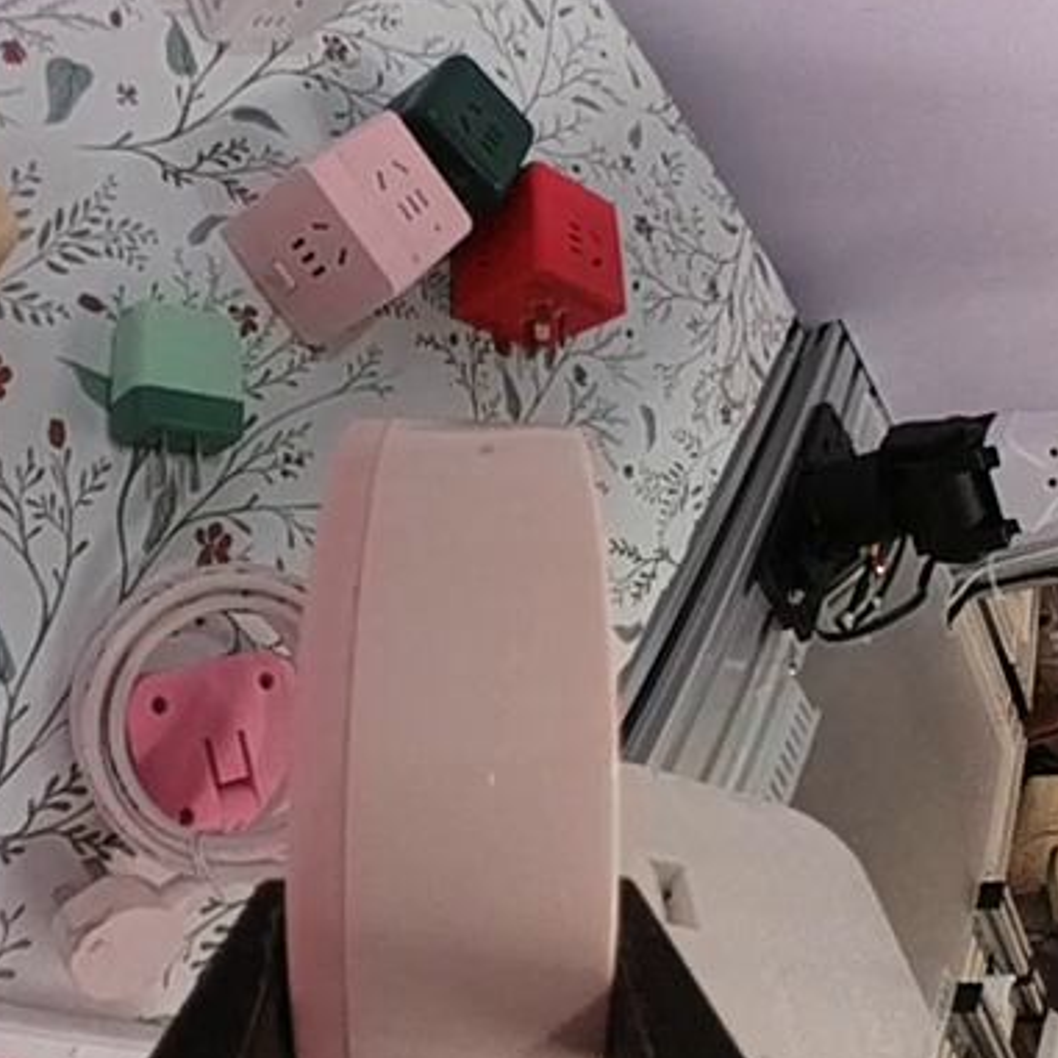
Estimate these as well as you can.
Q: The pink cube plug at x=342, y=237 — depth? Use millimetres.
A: 326 millimetres
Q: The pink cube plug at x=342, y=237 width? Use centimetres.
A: 5.7 centimetres
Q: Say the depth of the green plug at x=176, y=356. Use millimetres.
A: 299 millimetres
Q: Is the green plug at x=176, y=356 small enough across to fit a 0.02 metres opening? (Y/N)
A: N
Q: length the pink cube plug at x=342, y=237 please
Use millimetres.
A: 81 millimetres
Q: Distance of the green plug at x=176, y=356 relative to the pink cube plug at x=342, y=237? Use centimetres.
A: 7.3 centimetres
